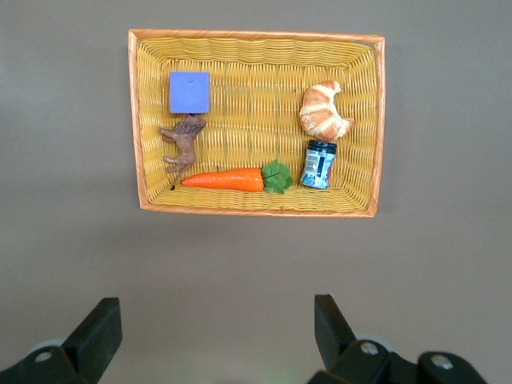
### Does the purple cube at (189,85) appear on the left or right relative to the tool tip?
Left.

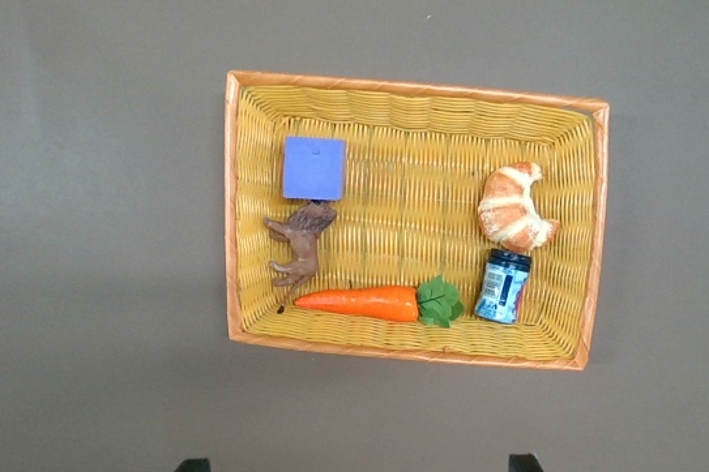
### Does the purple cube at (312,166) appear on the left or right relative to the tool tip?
Left.

